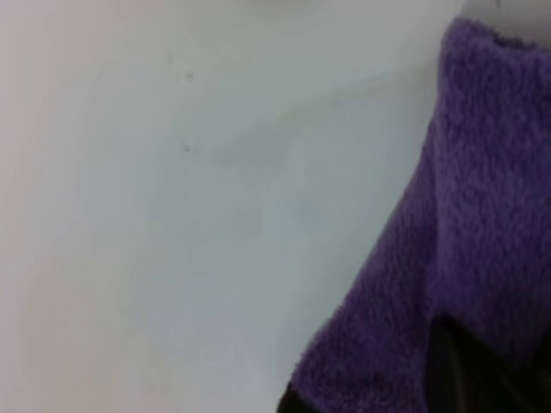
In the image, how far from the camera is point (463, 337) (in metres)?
0.11

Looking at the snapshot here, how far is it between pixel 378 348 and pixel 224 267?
0.173ft

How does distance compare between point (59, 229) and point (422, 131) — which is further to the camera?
point (59, 229)

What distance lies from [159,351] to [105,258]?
3.6 cm

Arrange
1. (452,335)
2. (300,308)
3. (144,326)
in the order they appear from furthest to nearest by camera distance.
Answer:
(144,326)
(300,308)
(452,335)

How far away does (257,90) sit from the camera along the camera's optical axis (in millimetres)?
149

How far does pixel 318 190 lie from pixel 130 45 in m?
0.07

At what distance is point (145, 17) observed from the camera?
15.9cm

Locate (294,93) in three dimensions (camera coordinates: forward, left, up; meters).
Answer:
(0.145, -0.007, 0.033)

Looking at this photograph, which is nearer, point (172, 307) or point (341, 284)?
point (341, 284)

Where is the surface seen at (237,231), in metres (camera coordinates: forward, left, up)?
(0.157, 0.010, -0.006)

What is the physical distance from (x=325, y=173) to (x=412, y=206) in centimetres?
2.6

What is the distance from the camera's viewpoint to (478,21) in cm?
12.4

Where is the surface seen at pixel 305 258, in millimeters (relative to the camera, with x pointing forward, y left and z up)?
(150, -10, -14)

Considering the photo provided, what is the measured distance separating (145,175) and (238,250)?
1.53 inches

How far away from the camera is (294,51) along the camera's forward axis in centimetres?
14.3

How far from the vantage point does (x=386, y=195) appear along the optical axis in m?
0.14

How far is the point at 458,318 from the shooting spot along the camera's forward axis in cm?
12.3

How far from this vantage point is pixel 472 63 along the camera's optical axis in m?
0.12

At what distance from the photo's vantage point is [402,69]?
13.3 cm

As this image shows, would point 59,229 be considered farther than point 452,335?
Yes

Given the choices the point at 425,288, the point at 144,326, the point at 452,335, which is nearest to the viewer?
the point at 452,335

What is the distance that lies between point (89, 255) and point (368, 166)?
10.0 centimetres
